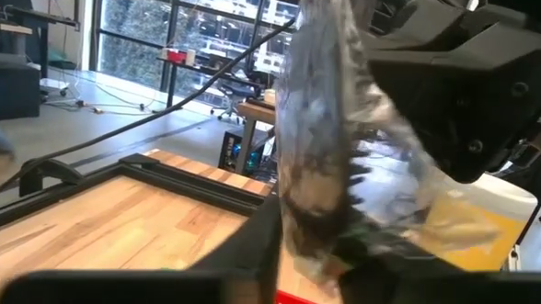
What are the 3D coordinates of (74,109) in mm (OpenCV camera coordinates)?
(-2342, -504, 3624)

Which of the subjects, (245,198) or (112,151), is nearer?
(245,198)

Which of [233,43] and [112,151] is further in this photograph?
[233,43]

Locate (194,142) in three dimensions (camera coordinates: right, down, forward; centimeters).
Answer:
(-85.7, -10.3, 342.2)

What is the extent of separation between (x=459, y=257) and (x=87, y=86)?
5.218 meters

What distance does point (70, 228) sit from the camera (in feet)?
1.420

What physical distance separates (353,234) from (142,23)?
5133 mm

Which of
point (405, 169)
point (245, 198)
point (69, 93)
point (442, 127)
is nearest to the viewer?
point (405, 169)

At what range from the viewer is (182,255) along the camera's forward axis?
433 millimetres

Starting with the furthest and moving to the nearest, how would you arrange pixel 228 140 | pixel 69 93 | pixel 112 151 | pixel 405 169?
pixel 69 93 → pixel 112 151 → pixel 228 140 → pixel 405 169

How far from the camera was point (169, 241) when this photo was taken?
456 millimetres

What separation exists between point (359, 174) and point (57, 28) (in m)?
5.255

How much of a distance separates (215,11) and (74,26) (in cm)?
197.9

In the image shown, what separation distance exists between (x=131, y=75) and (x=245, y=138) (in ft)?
11.502

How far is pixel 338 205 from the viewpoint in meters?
0.071

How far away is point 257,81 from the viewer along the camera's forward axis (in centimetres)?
409.4

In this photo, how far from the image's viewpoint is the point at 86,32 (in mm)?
4512

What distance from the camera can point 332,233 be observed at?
0.241ft

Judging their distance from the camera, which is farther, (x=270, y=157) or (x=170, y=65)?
(x=170, y=65)

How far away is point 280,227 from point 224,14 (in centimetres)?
460.4

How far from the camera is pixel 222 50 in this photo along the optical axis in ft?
14.157

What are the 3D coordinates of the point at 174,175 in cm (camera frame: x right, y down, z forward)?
(-20.3, 5.1, 63.7)

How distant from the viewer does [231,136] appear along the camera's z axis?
8.115 ft
